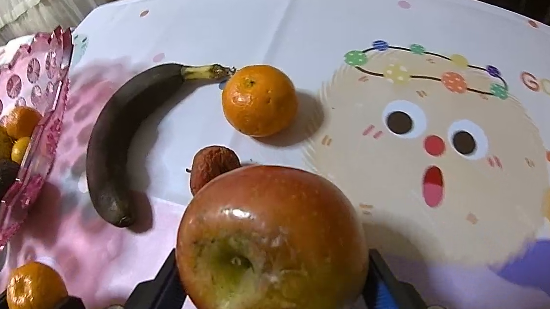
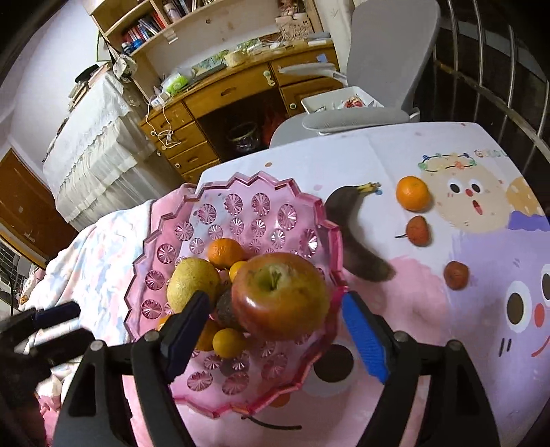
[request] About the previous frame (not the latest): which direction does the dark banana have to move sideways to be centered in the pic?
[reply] right
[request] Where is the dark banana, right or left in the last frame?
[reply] right
